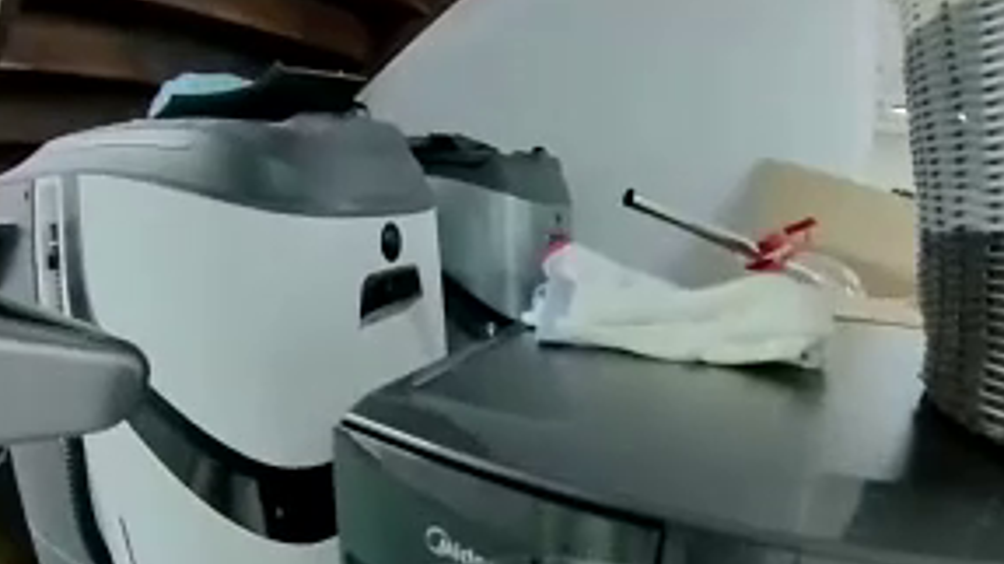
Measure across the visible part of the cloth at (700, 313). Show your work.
Actual size: about 28.8 cm
Opposite edges: (539, 291), (830, 332)
Size in pixels = sqrt((830 - 539)^2 + (332 - 291)^2) = 294 px
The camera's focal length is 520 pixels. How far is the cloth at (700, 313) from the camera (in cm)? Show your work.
Distance = focal length * actual size / size in pixels = 520 * 28.8 / 294 = 50.9 cm
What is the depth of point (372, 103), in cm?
180.0
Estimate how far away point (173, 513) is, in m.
0.51
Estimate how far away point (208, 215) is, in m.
0.48
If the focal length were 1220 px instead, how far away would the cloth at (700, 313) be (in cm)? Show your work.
Distance = focal length * actual size / size in pixels = 1220 * 28.8 / 294 = 119.5 cm
